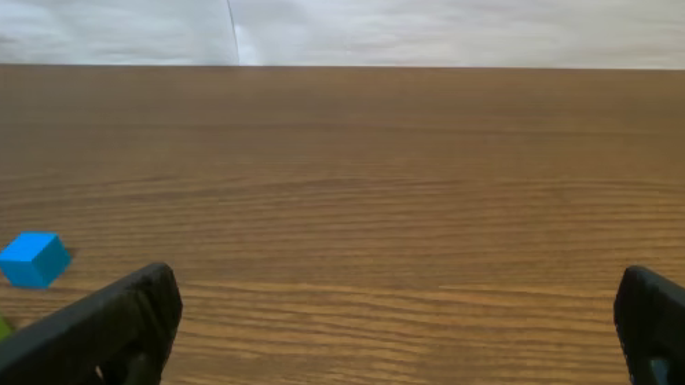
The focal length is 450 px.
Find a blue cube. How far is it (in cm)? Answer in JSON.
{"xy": [32, 261], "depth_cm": 29.9}
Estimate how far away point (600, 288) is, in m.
0.313
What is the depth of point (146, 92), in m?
0.569
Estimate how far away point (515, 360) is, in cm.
26.7
